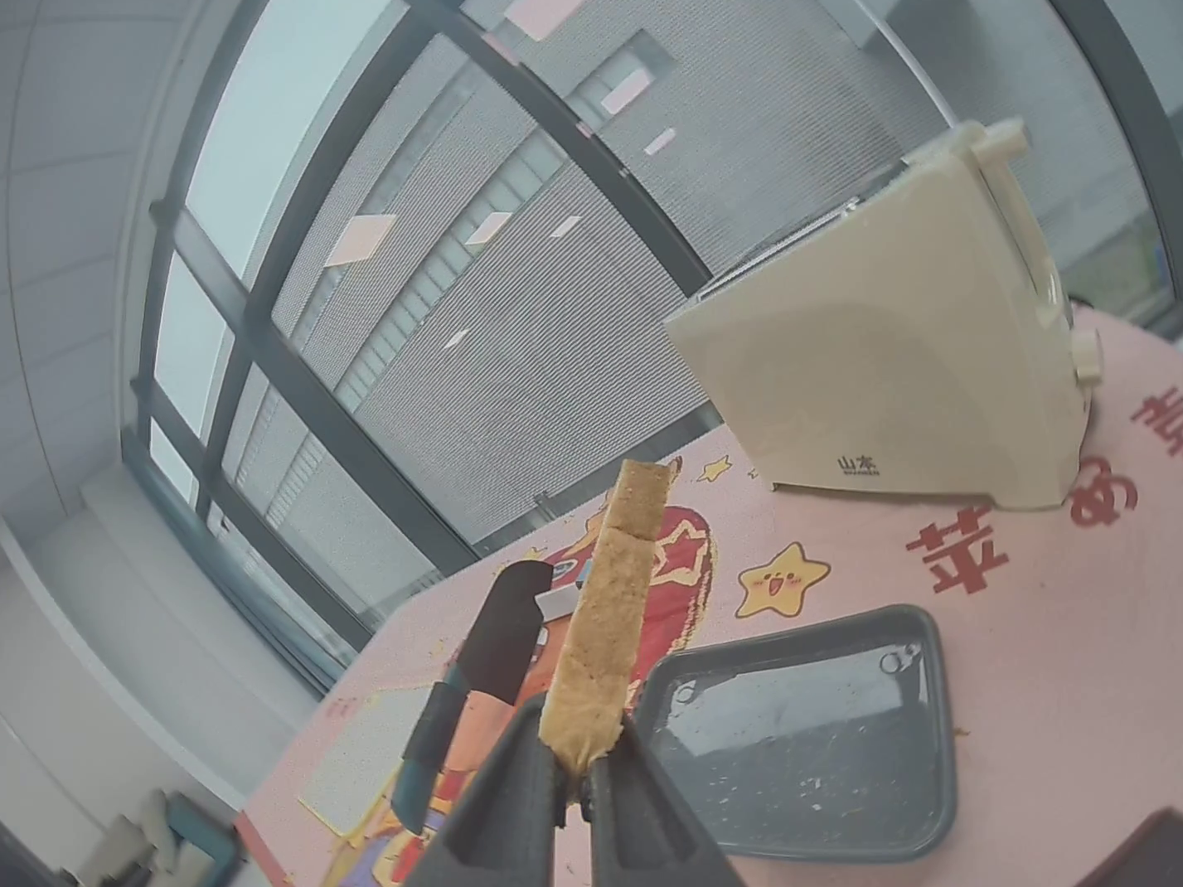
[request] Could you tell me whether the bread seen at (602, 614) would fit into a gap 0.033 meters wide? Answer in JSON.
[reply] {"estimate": true}
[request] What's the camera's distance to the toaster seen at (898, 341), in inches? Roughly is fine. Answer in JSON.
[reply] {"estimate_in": 6}
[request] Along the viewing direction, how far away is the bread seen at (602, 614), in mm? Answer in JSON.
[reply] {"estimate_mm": 81}
